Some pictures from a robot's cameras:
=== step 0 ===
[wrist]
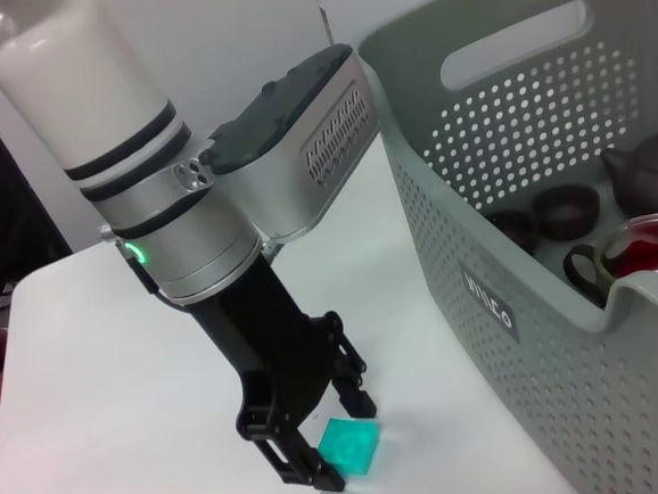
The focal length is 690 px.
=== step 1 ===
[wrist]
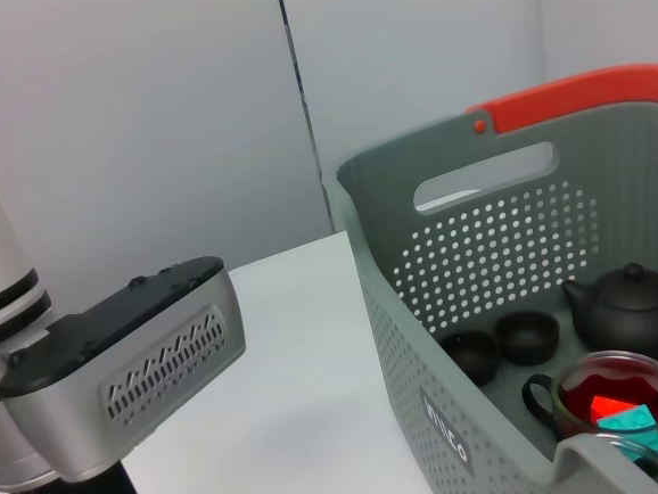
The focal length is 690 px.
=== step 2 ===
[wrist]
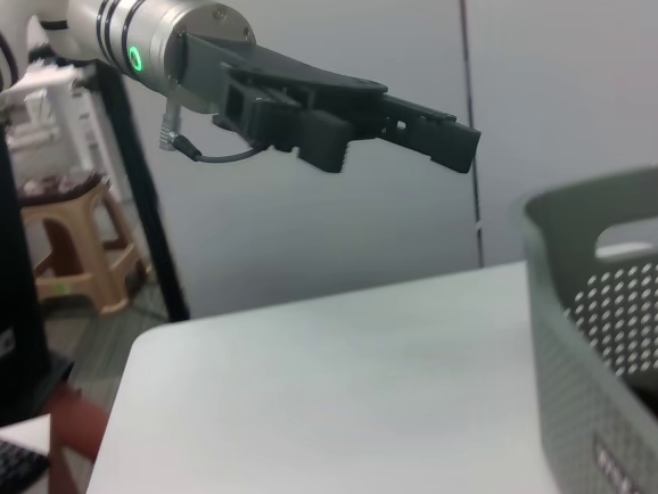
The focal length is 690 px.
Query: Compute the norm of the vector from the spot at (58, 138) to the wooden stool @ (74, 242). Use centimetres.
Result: About 115.7 centimetres
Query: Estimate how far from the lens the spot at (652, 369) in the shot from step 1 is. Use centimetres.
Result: About 43.5 centimetres
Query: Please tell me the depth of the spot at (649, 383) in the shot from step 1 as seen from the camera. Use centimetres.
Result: About 43.8 centimetres
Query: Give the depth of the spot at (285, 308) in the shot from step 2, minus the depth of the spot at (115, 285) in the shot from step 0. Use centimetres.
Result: 10.8 centimetres
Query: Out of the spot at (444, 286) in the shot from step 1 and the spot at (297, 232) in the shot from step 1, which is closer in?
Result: The spot at (444, 286) in the shot from step 1
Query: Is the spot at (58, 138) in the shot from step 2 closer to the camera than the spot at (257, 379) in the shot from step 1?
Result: No
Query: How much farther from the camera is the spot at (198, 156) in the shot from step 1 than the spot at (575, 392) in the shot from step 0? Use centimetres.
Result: 50.9 centimetres
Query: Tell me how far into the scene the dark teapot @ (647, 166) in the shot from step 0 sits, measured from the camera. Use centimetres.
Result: About 47.3 centimetres
